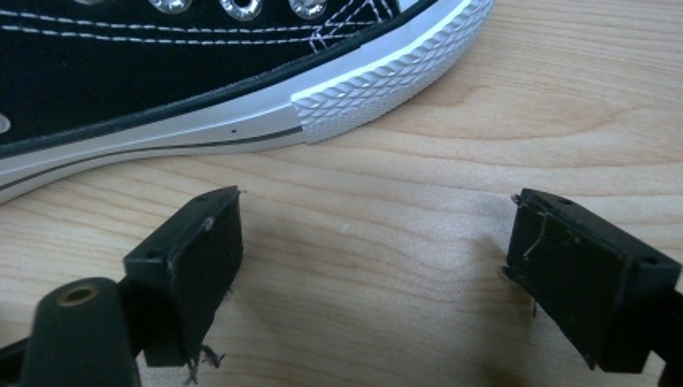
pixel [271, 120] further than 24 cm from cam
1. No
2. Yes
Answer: 1
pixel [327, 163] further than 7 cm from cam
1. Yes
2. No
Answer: 1
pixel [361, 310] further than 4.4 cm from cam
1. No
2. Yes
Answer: 2
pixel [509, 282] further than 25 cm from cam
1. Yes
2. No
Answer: 2
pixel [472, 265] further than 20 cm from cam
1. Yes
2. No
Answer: 2
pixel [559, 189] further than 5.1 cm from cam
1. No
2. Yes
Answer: 2
